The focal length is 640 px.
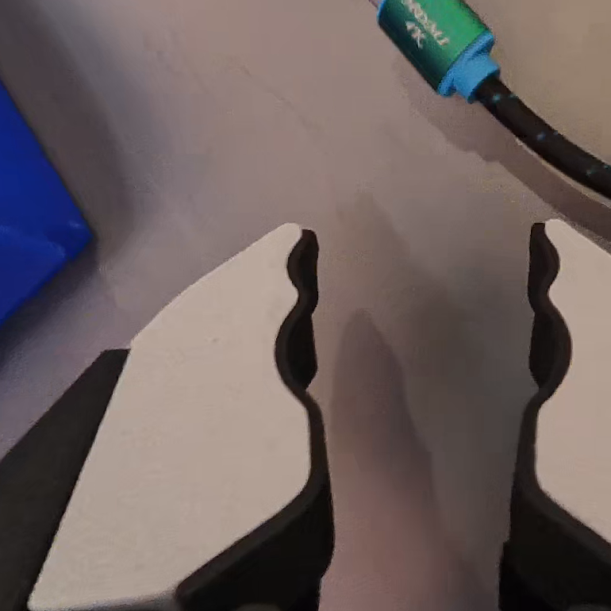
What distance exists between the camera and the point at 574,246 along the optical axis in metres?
0.11

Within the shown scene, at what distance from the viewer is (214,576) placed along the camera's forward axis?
67 mm

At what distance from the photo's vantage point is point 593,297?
0.10 m

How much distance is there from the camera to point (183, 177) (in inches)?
8.08

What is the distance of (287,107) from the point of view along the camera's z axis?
0.19m

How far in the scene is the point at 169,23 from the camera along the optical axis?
0.707 feet

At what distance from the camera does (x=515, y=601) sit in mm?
145

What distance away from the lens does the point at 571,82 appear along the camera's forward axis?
0.15 meters

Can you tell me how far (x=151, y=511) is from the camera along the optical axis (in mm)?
75
